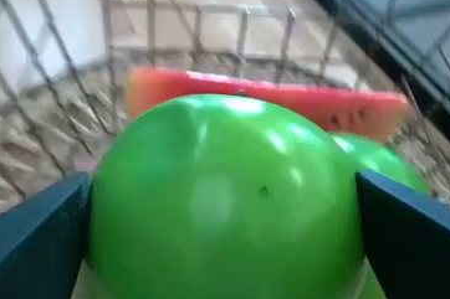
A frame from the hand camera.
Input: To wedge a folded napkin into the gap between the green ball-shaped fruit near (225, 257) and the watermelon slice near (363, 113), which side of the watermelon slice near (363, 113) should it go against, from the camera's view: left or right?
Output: left
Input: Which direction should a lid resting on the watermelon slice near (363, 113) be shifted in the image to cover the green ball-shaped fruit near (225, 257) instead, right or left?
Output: left
